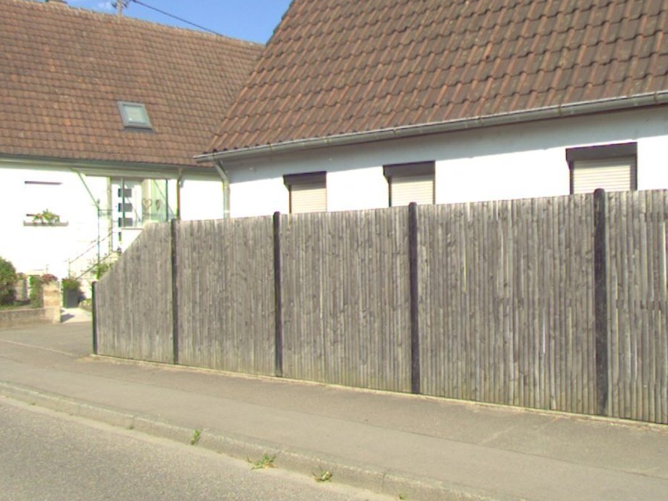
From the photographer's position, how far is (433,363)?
7.10 metres

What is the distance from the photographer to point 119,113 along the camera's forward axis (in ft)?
80.1

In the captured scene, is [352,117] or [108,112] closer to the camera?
[352,117]

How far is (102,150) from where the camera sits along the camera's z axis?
76.0ft

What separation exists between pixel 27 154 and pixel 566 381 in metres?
19.1

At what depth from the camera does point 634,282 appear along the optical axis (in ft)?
19.0

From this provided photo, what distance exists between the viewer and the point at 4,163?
68.6 ft

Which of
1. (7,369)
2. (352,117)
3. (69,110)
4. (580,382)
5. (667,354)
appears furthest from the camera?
(69,110)

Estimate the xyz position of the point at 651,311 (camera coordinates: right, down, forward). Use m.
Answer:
(2.49, 0.47, 5.76)

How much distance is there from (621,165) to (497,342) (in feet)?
8.27

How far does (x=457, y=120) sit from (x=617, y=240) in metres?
3.14

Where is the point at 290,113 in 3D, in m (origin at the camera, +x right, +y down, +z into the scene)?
(-0.60, -1.91, 10.71)

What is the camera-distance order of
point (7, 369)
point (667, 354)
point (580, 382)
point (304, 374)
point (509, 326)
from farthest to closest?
1. point (7, 369)
2. point (304, 374)
3. point (509, 326)
4. point (580, 382)
5. point (667, 354)

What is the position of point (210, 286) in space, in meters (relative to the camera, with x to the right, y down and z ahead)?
(-1.49, 0.42, 9.18)

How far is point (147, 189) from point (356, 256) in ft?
55.8

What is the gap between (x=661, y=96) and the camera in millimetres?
7165

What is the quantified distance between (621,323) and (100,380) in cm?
702

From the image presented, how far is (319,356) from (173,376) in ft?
8.86

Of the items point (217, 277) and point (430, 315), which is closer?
point (430, 315)

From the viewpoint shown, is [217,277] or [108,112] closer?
[217,277]

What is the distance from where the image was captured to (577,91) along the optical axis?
792cm

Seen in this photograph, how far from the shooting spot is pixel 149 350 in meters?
10.0

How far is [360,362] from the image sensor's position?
766 cm
